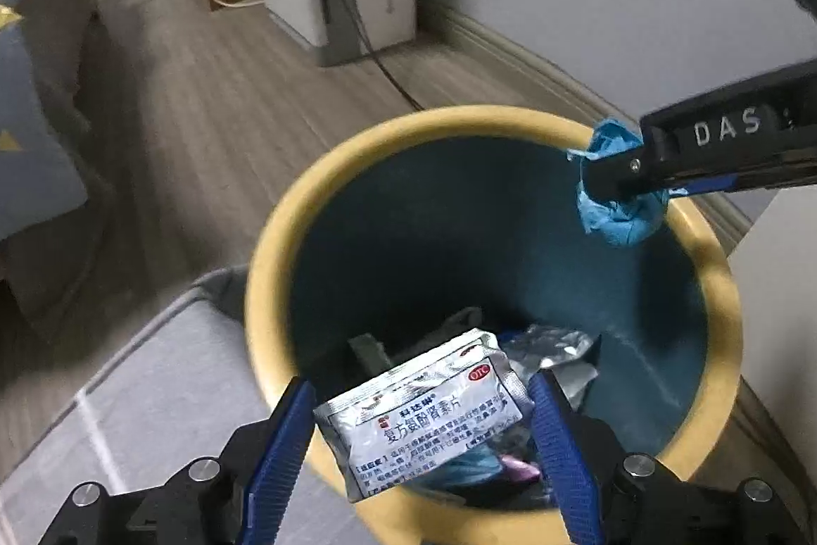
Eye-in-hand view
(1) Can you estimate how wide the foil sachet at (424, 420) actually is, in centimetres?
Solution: Roughly 3.1cm.
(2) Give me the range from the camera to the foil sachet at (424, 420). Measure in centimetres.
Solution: Approximately 11.4cm.
